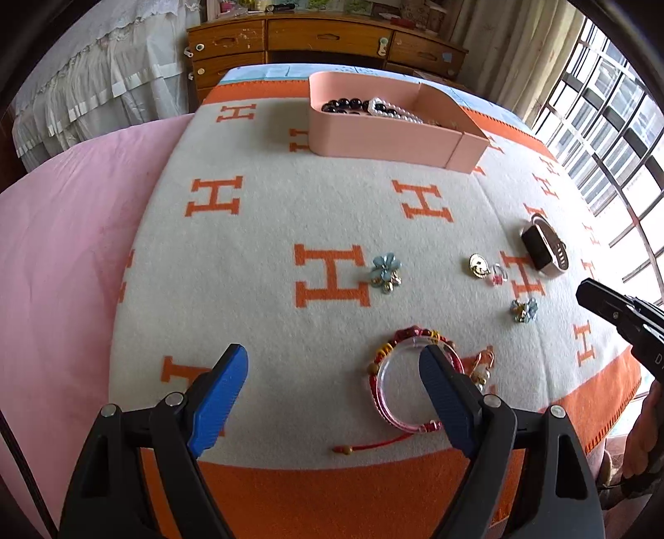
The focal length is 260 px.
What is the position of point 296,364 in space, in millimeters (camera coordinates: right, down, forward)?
(-19, 46, 136)

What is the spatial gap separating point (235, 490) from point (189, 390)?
8.2cm

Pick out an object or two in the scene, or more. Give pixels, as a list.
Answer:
- red bracelet (409, 379)

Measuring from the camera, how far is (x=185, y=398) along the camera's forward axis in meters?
0.069

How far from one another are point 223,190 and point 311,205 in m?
0.074

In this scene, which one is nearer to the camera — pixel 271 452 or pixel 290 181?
pixel 271 452

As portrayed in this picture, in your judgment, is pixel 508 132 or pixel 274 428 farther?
pixel 508 132

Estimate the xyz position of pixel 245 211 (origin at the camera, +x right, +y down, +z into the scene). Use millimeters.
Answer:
(-63, -52, 177)

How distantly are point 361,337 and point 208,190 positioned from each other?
164mm

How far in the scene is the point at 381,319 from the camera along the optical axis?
0.152m

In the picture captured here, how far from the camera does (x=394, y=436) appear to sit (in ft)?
0.400

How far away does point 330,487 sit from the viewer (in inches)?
4.19

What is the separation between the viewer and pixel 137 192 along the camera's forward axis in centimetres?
33.6

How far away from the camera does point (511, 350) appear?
0.149 m

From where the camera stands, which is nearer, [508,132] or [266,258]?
[266,258]

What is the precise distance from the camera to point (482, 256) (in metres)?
0.182

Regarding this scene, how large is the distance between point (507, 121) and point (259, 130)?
1.629 feet

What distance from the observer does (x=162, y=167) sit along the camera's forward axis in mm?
361
